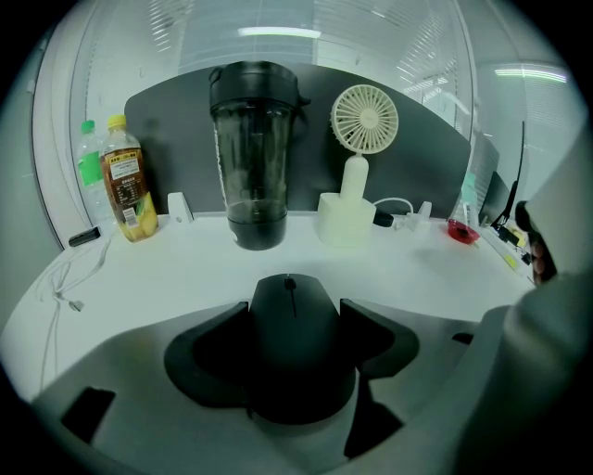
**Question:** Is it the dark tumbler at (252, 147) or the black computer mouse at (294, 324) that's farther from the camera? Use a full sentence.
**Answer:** Between the black computer mouse at (294, 324) and the dark tumbler at (252, 147), the one that lies farther from the camera is the dark tumbler.

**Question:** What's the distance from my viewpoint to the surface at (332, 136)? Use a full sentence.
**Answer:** Measured from the camera, the surface at (332, 136) is 7.2 inches away.

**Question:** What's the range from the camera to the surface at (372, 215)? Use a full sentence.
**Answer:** The surface at (372, 215) appears at a camera distance of 7.0 inches.

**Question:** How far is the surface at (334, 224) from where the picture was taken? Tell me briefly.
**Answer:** The surface at (334, 224) is at a depth of 7.1 inches.

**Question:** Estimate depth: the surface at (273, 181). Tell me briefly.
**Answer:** The surface at (273, 181) is at a depth of 5.5 inches.

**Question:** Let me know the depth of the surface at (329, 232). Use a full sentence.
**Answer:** Measured from the camera, the surface at (329, 232) is 7.4 inches away.

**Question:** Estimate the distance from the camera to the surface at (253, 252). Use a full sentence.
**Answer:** The z-distance from the camera to the surface at (253, 252) is 6.7 inches.

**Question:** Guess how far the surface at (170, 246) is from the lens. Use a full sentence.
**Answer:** The z-distance from the camera to the surface at (170, 246) is 6.4 inches.

